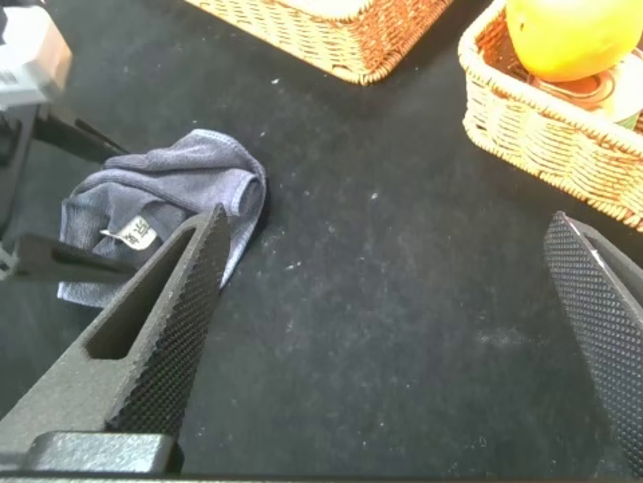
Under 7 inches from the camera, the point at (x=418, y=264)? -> No
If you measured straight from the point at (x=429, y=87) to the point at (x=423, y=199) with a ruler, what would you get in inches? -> 3.8
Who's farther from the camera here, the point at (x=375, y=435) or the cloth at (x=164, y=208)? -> cloth at (x=164, y=208)
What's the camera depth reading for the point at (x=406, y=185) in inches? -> 11.7
